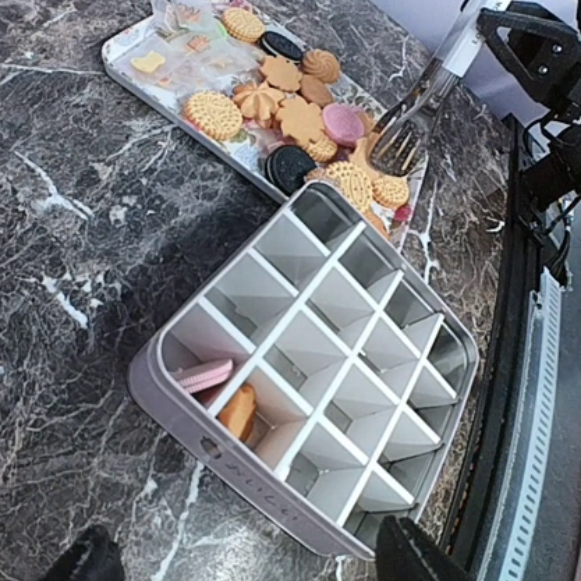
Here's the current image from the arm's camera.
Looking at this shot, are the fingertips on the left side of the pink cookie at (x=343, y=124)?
Yep.
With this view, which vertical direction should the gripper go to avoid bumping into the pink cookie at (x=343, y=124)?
Down.
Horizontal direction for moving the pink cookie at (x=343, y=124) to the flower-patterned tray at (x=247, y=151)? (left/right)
Left.
